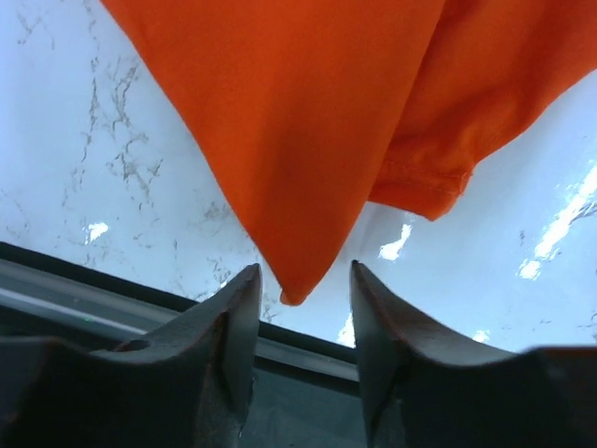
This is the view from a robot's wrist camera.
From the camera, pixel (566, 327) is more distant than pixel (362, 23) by 50 millimeters.
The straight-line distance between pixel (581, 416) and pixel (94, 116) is 160 millimeters.
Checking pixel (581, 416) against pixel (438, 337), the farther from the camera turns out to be pixel (438, 337).
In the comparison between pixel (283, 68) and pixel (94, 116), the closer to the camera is pixel (283, 68).
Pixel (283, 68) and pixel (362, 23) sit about 27 millimeters from each other.
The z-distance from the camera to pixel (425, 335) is 80 millimeters.
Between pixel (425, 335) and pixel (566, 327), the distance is 122 millimeters.
